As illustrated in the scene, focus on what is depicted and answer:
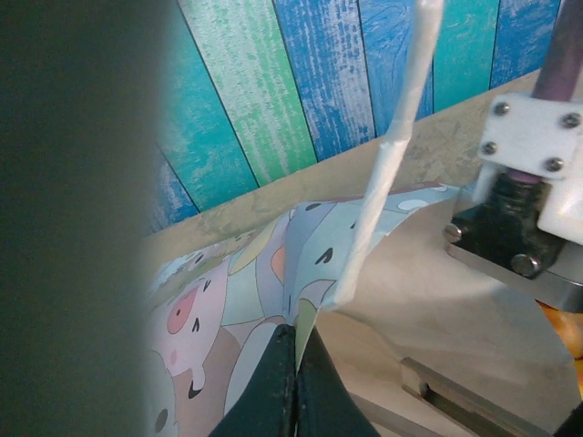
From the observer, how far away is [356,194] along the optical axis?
1.457 ft

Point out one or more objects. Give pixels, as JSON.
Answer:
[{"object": "thin handle", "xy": [392, 155]}]

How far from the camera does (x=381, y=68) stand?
1.527 ft

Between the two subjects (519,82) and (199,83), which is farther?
(519,82)

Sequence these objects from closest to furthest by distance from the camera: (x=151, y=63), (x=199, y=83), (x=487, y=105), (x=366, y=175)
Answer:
(x=151, y=63)
(x=199, y=83)
(x=366, y=175)
(x=487, y=105)

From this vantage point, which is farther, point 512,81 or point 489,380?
point 512,81

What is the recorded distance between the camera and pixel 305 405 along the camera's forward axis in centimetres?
5.8

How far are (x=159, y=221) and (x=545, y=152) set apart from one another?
0.502 meters

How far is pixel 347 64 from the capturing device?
44.9 centimetres

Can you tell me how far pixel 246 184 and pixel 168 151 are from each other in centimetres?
11.8

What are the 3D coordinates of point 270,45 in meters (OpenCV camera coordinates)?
(-0.027, -0.201, 0.408)

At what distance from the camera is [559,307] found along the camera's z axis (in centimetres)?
8.9

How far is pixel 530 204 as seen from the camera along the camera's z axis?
0.278 ft

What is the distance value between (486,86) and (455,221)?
1.744 ft

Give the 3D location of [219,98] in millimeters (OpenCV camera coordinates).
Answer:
(-90, -146, 430)

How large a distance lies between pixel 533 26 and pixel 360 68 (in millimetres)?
261

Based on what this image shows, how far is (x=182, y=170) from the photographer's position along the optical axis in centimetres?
47.5

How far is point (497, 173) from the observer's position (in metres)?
0.089
